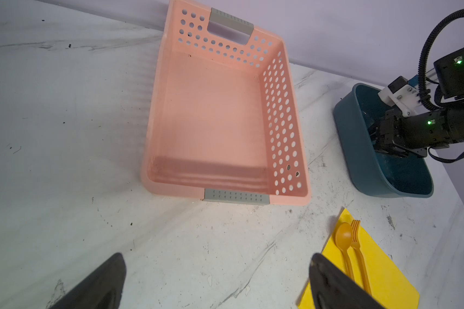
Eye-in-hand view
Prompt: Would you disagree or agree with calling it a mistake to say the orange spoon located at (344, 239) is right of the gripper from the camera's view?
Response: Disagree.

Prompt: In normalised coordinates running from -1 at the left edge to +1 at the right edge, is the orange spoon located at (344, 239)'s horizontal coordinate negative or positive?
Response: Positive.

